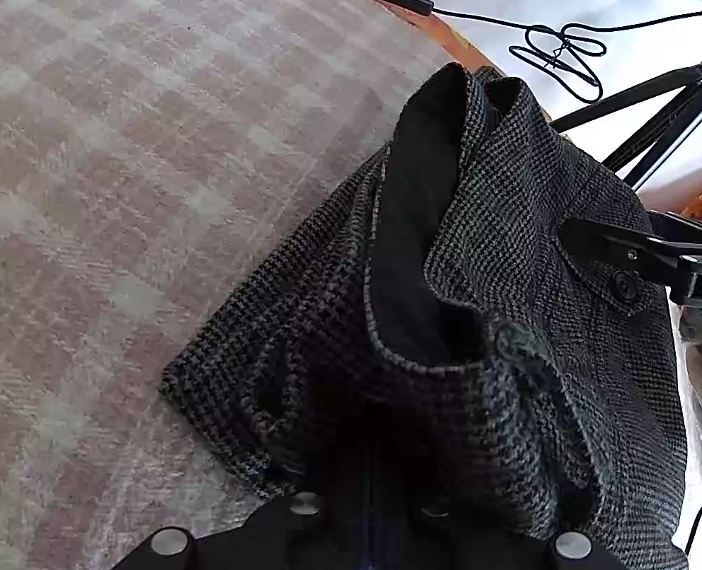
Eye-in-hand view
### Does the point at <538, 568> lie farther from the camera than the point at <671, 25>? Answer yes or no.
no

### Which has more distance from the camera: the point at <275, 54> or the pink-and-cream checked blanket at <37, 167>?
the point at <275, 54>

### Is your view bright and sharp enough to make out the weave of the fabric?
Yes, the weave is visible, although the image is a bit grainy and the folds nearest my gripper are very dark.

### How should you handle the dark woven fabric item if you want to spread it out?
I should pinch it gently by an edge and pull slowly so the folds open without straining the button or seams.

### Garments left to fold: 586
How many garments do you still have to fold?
I still have 586 garments to fold.

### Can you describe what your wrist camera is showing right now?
A dark grey and black woven garment with a button lies bunched up on a pale pink-and-cream checked cloth. My gripper is at the bottom edge, and another black gripper-like device reaches in from the right over the garment. A looped black cable lies on a white surface near the top right.

